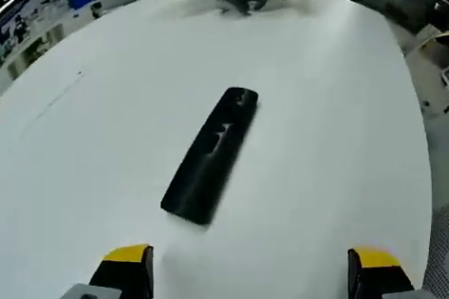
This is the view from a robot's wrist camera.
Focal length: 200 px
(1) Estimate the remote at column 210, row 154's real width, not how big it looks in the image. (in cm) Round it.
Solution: 4 cm.
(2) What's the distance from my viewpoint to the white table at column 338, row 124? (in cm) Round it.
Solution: 23 cm.
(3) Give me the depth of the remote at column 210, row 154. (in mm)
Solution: 177 mm.
